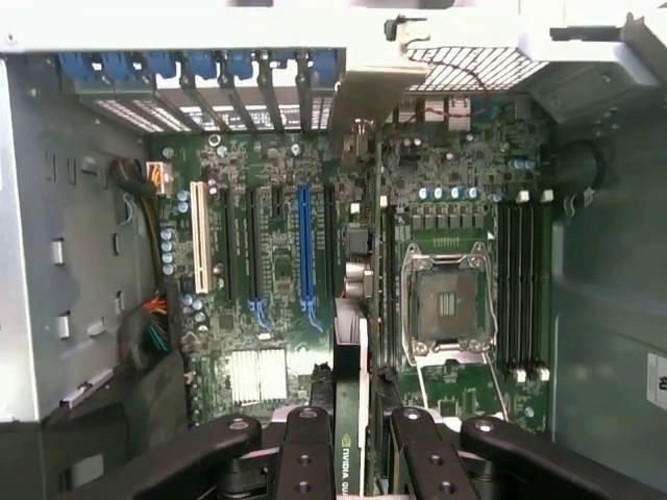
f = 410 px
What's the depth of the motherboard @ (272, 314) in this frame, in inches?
about 13.2 in

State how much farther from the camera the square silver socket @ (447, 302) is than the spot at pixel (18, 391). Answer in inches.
about 6.1 in

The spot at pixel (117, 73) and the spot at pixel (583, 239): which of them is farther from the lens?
the spot at pixel (583, 239)

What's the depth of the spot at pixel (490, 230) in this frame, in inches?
about 13.4 in

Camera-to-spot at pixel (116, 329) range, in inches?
about 10.4 in

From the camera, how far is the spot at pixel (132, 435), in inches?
about 9.2 in

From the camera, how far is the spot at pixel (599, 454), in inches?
about 11.5 in

